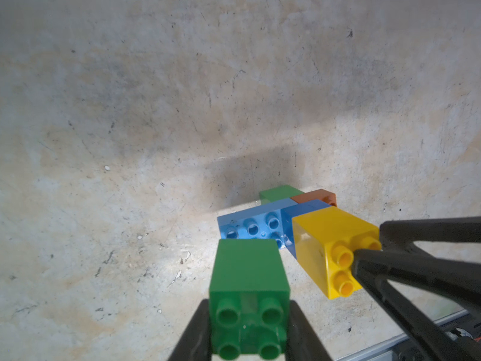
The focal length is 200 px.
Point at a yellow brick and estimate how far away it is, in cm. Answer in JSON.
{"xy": [330, 232], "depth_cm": 10.6}
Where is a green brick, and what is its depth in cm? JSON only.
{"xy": [248, 285], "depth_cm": 7.0}
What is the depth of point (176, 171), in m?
0.184
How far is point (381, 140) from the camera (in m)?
0.227
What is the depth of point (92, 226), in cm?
17.8
